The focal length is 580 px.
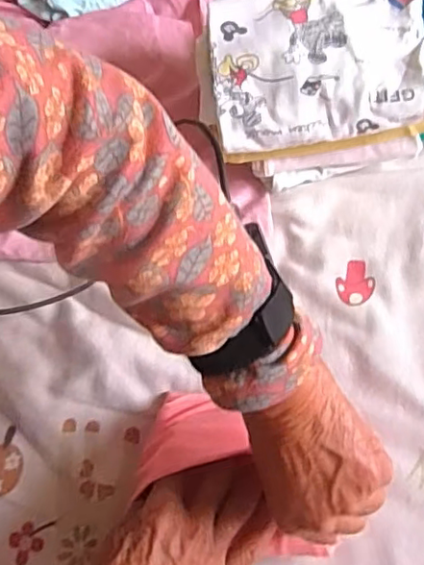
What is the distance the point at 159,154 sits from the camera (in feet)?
0.864

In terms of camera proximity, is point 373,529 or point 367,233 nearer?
point 373,529

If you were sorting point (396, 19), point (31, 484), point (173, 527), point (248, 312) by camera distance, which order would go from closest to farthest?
point (248, 312), point (173, 527), point (396, 19), point (31, 484)

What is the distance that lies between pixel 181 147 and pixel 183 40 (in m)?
0.369

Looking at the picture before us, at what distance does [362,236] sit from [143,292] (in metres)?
0.306

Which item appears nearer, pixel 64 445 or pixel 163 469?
pixel 163 469

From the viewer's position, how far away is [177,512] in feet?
1.364

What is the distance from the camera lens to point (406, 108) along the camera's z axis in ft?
1.464

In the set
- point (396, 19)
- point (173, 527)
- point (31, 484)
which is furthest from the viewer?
point (31, 484)

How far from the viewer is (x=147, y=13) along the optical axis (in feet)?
1.993

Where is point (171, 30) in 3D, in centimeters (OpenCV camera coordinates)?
(-4.3, -26.9, 59.7)

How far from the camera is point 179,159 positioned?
10.60 inches

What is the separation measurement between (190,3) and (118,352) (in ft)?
1.269

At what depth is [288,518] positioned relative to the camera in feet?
1.191

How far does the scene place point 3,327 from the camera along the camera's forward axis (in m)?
0.551

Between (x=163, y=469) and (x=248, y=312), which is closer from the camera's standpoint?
(x=248, y=312)

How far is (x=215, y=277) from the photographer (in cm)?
28.8

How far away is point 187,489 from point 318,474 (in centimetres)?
11.5

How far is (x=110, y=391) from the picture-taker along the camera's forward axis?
0.521 metres

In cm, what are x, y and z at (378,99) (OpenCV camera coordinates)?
(13.4, -14.8, 44.5)

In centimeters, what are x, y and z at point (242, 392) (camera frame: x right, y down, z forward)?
(1.8, 5.7, 32.5)

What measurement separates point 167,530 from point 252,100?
314 mm

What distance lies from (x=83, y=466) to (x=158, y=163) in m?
0.320
